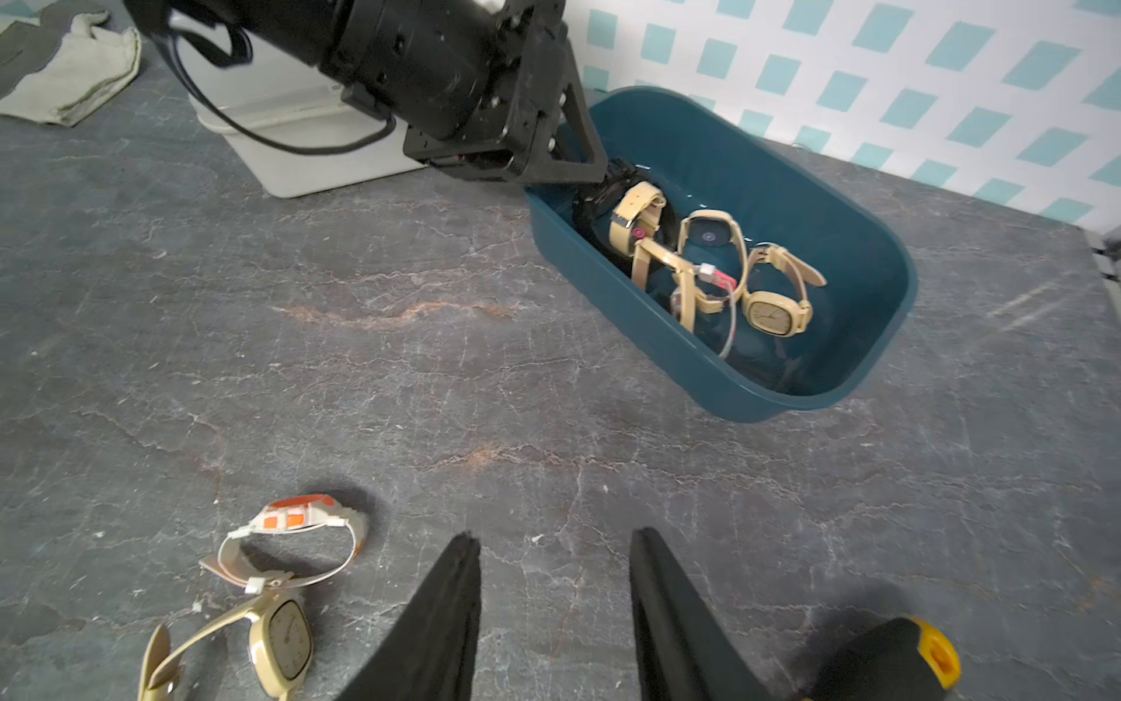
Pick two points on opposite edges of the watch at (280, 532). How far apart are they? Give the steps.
Actual size ~ 4.6 cm
Edge pixels: (274, 501), (292, 587)
Size in the image = sqrt((292 - 274)**2 + (587 - 501)**2) = 88 px
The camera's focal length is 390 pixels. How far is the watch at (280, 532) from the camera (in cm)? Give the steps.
Depth = focal length * actual size / size in the image = 390 * 4.6 / 88 = 20.4 cm
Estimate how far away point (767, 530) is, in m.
0.229
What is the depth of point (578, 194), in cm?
29.0
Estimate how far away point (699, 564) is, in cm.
21.9
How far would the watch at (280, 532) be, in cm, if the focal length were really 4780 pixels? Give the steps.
Depth = focal length * actual size / size in the image = 4780 * 4.6 / 88 = 249.9 cm
